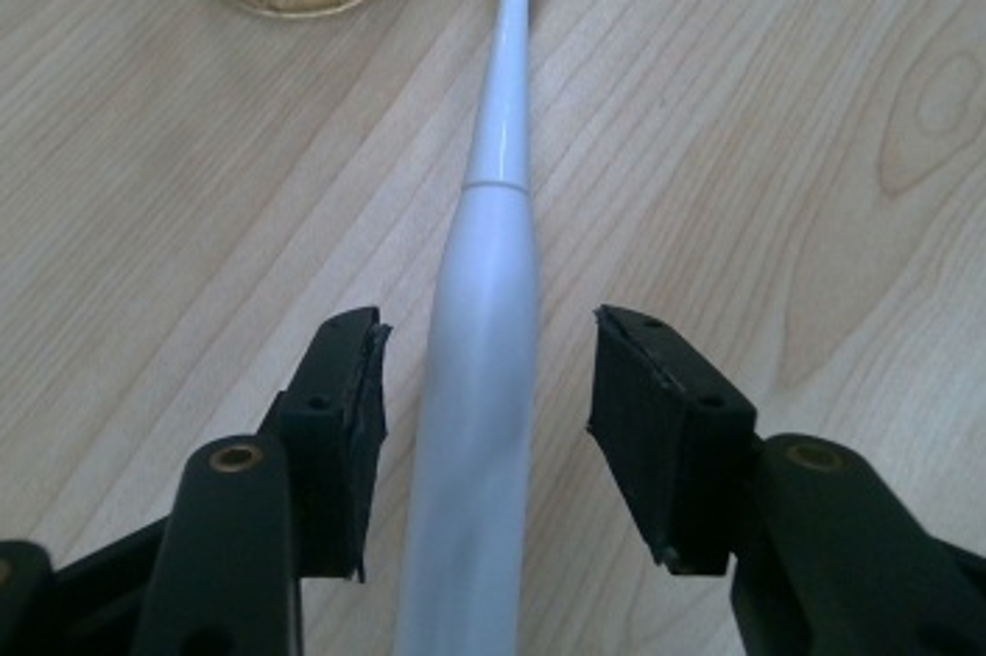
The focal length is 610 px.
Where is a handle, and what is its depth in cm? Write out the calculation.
Position in the image: (479, 350)
Endpoints: (432, 318), (538, 326)
Size in pixels = √((538 - 432)² + (326 - 318)²) = 106 px
Physical size ≈ 2.4 cm
Distance from the camera = focal length × physical size / size in pixels = 610 × 2.4 / 106 = 13.8 cm
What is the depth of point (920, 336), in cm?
14.5
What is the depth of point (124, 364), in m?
0.151
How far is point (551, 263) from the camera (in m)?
0.150
